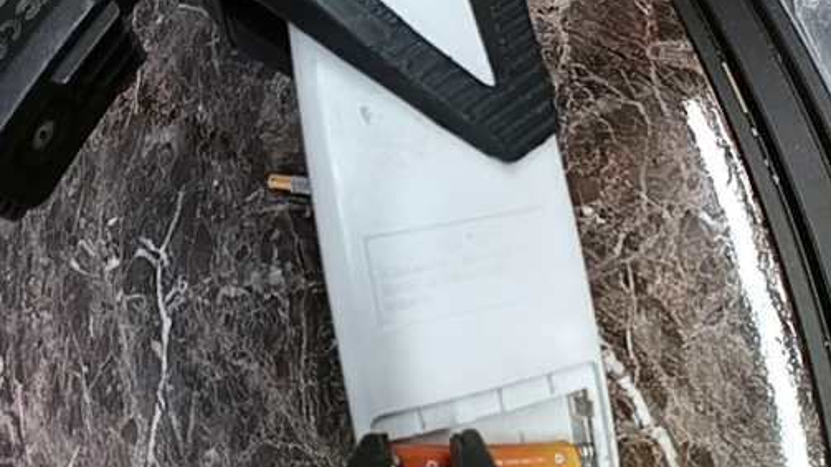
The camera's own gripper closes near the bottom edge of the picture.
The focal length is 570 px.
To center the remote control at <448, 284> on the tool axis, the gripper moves 5 mm right and 21 mm up.
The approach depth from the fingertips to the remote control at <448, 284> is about 25 mm.
